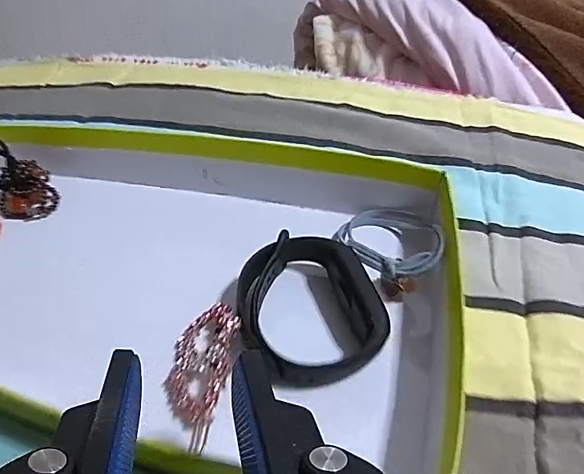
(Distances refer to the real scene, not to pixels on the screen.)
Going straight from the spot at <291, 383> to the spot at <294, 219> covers 92 millimeters.
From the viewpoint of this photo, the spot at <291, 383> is 173 millimeters away.
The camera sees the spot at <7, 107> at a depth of 338 millimeters.
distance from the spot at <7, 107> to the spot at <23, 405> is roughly 298 millimeters
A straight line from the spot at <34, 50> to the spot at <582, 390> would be 1351 millimeters long.
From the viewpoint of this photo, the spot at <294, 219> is 243 millimeters away.
